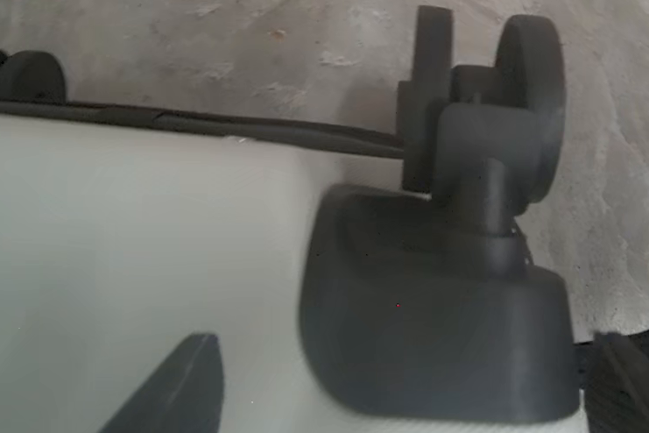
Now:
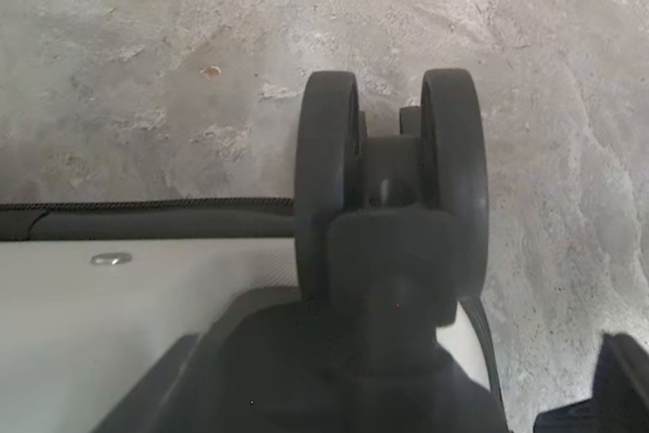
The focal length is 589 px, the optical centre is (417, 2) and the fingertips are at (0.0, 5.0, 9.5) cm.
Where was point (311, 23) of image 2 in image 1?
[370, 1]
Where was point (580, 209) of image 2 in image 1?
[603, 197]
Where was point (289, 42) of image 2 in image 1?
[349, 16]
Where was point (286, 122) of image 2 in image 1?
[341, 87]
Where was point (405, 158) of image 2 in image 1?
[491, 81]
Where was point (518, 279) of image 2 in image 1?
[542, 252]
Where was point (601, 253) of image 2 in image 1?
[619, 239]
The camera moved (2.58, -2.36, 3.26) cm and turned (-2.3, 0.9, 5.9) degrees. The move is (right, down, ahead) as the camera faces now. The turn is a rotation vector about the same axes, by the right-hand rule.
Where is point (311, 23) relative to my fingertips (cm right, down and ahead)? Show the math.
Match in image 1: (370, 1)
Lens distortion: small
With the camera's turn undone = (370, 1) rotated by (2.3, -0.9, -5.9) degrees = (360, -17)
Shift in x = 360 - 311 = 49 px
Pixels from centre = 360 - 417 = -57 px
Depth = (focal length * move right - pixels from centre * move ahead) / shift = (589 * 2.58 - (-57) * 3.26) / 49 = (1519.62 - (-185.82)) / 49 = 1705.44 / 49 = 34.8 cm
Right of the camera = (x - centre x) * depth / focal length = (311 - 417) * 34.8 / 589 = -6.3 cm
Down from the camera = (y - centre y) * depth / focal length = (23 - 2) * 34.8 / 589 = 1.2 cm
From the fingertips = (right, down, depth) - fingertips = (-6.3, 1.2, 34.8) - (0.0, 5.0, 9.5) = (-6.3, -3.8, 25.3) cm
Between the fingers? no
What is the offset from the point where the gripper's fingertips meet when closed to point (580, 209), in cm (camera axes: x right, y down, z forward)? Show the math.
Match in image 1: (603, 197)
Lens distortion: small
With the camera's turn undone = (603, 197) rotated by (2.3, -0.9, -5.9) degrees = (608, 151)
Shift in y = 151 - 209 = -58 px
Pixels from centre = 151 - 2 = 149 px
Depth = (focal length * move down - pixels from centre * move ahead) / shift = (589 * (-2.36) - 149 * 3.26) / (-58) = (-1390.04 - 485.74) / (-58) = -1875.78 / (-58) = 32.3 cm
Right of the camera: about 9.0 cm
Down from the camera: about 10.7 cm
From the fingertips = (right, down, depth) - fingertips = (9.0, 10.7, 32.3) - (0.0, 5.0, 9.5) = (9.0, 5.7, 22.8) cm
Between the fingers? no
